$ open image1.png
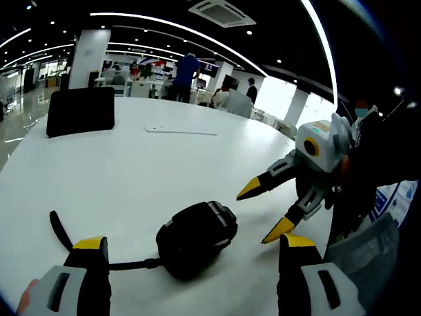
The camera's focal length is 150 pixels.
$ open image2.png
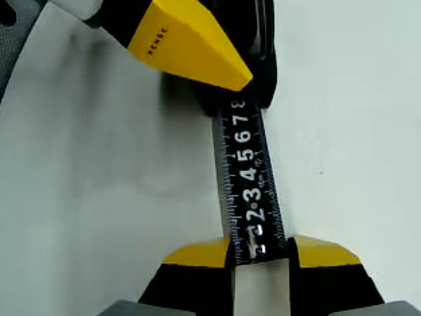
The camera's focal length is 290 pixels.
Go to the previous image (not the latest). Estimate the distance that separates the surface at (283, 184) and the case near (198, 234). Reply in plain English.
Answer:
The surface at (283, 184) and the case near (198, 234) sit about 40.4cm from each other.
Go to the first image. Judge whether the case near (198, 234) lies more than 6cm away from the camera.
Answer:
Yes.
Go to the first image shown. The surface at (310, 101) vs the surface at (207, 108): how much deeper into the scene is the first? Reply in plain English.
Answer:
The distance from the camera to the surface at (310, 101) exceeds that to the surface at (207, 108) by 326.1cm.
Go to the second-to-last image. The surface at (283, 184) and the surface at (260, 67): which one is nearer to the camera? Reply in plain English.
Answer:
Of the two, the surface at (283, 184) and the surface at (260, 67), the one nearest the camera is the surface at (283, 184).
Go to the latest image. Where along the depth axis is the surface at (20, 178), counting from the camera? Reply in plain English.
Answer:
In camera coordinates, the surface at (20, 178) has a depth of 16.8cm.
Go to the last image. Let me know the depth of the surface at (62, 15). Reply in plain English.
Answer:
The depth of the surface at (62, 15) is 23.0cm.
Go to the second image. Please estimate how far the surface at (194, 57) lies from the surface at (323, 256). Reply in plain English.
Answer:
The distance separating the surface at (194, 57) and the surface at (323, 256) is roughly 8.7cm.
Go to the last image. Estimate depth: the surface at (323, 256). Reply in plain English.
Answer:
The surface at (323, 256) lies at roughly 9.0cm from the camera.
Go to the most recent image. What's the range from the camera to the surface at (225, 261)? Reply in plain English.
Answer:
The surface at (225, 261) appears at a camera distance of 9.7cm.
